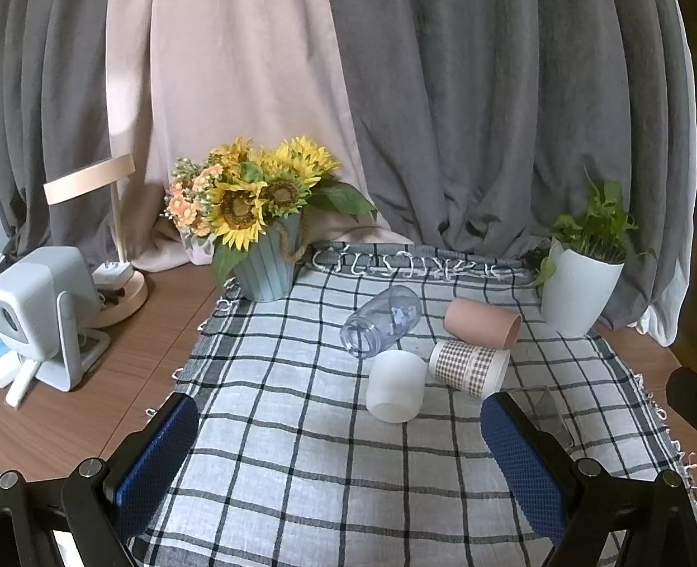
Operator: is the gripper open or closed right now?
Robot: it's open
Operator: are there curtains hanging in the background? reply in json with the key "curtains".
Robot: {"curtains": "yes"}
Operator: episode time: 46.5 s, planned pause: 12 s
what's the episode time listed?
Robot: the episode time is 46.5 s.
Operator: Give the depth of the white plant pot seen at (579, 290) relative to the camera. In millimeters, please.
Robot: 456 millimeters
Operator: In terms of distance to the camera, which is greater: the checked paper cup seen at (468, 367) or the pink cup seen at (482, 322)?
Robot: the pink cup
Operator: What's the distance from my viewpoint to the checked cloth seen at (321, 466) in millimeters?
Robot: 320 millimeters
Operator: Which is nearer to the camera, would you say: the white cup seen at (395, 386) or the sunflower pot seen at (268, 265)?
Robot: the white cup
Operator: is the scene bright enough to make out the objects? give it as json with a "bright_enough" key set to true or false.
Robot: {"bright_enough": true}
